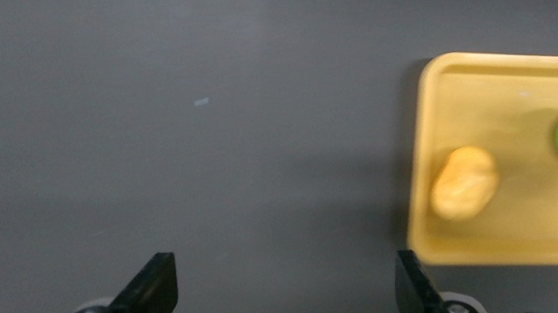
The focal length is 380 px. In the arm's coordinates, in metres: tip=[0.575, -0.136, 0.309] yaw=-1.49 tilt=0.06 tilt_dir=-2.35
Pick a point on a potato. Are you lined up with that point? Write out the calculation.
Potato: at (468, 178)
Going straight down, the gripper lands at: (292, 151)
Offset right in the image ~ 0.203 m
Offset up in the image ~ -0.031 m
Image right, in the arm's axes = (cos(yaw), sin(yaw)) = (cos(-1.49), sin(-1.49)) = (0.081, -0.997)
Image up, in the arm's axes = (-sin(yaw), cos(yaw)) = (0.997, 0.081)
Move = offset right * image right + offset up * image up = 0.203 * (0.081, -0.997) + (-0.031) * (0.997, 0.081) = (-0.014, -0.205) m
Goal = tip + move = (0.575, -0.136) + (-0.014, -0.205) = (0.561, -0.341) m
Length of the move = sqrt((-0.014)**2 + (-0.205)**2) = 0.205 m
Lined up (within 0.02 m)? 0.205 >= 0.02, so no
